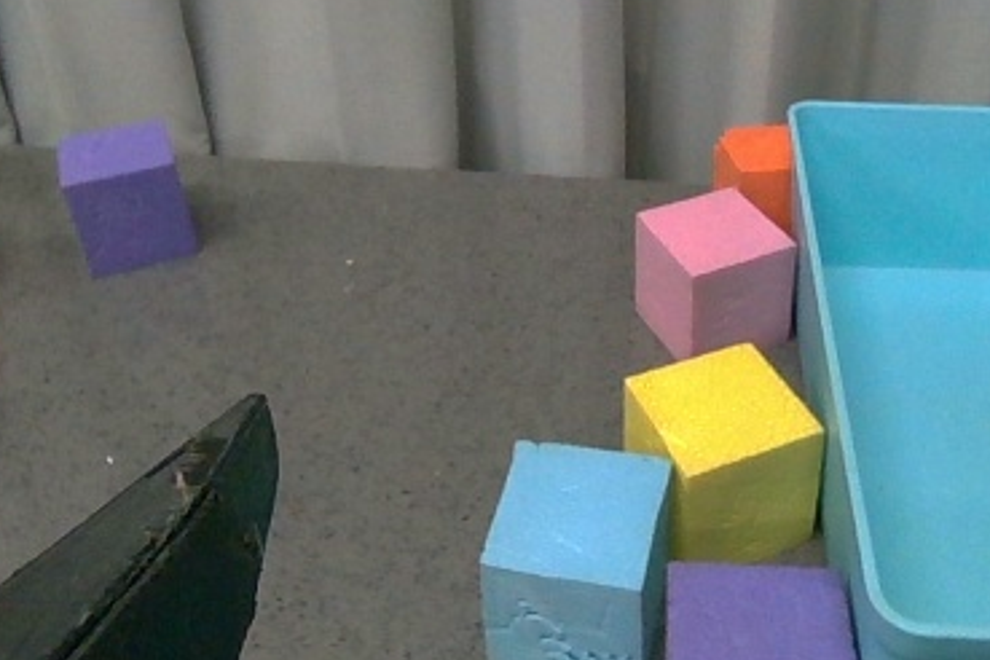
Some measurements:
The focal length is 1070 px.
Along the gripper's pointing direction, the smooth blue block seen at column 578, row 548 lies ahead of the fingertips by 181 mm.
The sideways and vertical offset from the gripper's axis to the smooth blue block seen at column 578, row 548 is 18 mm to the left and 225 mm down.
